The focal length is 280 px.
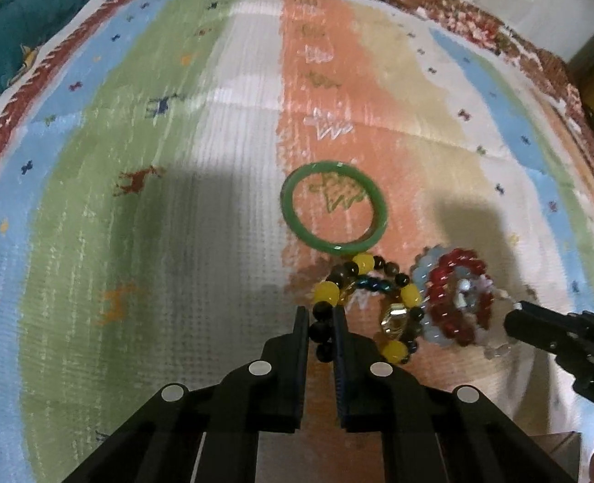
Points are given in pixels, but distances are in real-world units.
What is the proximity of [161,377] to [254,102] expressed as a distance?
21.5 cm

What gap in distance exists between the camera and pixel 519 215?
0.236 m

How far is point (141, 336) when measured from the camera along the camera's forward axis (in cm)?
13.0

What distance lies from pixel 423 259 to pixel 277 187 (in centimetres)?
11.5

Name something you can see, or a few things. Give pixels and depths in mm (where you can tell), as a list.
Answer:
- green bangle (335,206)
- striped rug (131,202): 161 mm
- yellow-and-dark bead bracelet (367,307)

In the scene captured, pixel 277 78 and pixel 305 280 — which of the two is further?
pixel 277 78

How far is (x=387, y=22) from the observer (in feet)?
1.266

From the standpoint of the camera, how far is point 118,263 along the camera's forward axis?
14.4 centimetres

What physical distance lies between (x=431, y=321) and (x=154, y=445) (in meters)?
0.171

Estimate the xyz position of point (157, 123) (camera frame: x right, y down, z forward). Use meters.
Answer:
(-0.113, -0.094, 0.191)

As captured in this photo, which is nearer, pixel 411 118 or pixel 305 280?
pixel 305 280

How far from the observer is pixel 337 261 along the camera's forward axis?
0.173 metres

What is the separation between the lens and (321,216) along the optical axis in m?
0.185

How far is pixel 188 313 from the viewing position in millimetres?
142

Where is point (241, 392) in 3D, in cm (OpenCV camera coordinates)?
(-1.6, 4.1, 6.8)

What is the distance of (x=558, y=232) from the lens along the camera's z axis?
248 mm

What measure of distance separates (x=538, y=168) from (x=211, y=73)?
45.0cm

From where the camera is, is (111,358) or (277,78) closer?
(111,358)
